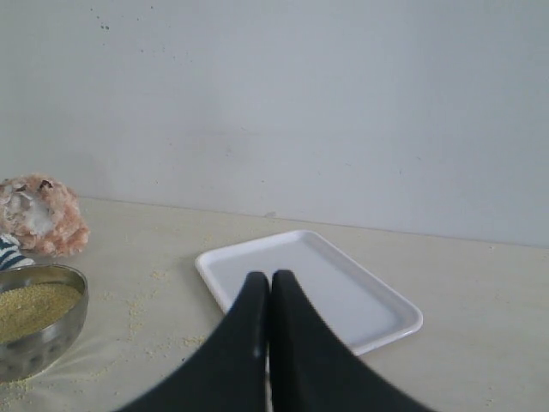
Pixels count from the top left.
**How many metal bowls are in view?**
There is one metal bowl.

**The tray seen at x=343, y=287: nearer than 0.72 m to the end effector's fingertips?**
yes

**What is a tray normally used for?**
A tray is normally used for holding or carrying things.

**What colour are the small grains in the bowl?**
Yellowish tan.

